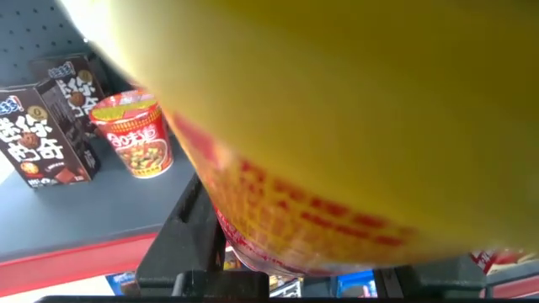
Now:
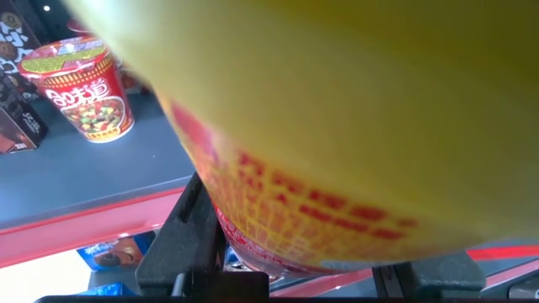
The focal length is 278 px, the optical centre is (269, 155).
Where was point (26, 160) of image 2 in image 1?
[81, 191]
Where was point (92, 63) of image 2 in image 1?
[146, 113]
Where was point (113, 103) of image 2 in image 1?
[158, 144]
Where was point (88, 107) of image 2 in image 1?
[138, 148]
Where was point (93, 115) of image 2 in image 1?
[141, 155]
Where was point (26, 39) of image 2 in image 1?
[93, 90]
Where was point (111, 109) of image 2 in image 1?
[156, 150]
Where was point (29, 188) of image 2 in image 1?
[83, 215]
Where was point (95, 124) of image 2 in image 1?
[142, 162]
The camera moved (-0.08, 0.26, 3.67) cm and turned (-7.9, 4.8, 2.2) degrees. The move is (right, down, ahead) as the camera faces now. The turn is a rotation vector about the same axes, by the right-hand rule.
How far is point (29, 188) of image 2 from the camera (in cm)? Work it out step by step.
Match in image 1: (83, 215)
Lens distortion: small
With the camera's turn undone = (83, 215) rotated by (7.9, -4.8, -2.2) degrees = (54, 186)
Shift in x = 54 − 29 = 25 px
Pixels from centre = 54 − 269 = -215 px
Depth = (focal length × move right − pixels from centre × move ahead) ÷ shift = (278 × (-0.08) − (-215) × 3.67) ÷ 25 = (-22.24 − (-789.05)) ÷ 25 = 766.81 ÷ 25 = 30.7 cm
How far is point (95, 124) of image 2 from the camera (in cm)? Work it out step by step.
Match in image 1: (142, 162)
Lens distortion: small
With the camera's turn undone = (142, 162) rotated by (7.9, -4.8, -2.2) degrees = (112, 129)
Shift in x = 112 − 95 = 17 px
Pixels from centre = 112 − 269 = -157 px
Depth = (focal length × move right − pixels from centre × move ahead) ÷ shift = (278 × (-0.08) − (-157) × 3.67) ÷ 17 = (-22.24 − (-576.19)) ÷ 17 = 553.95 ÷ 17 = 32.6 cm
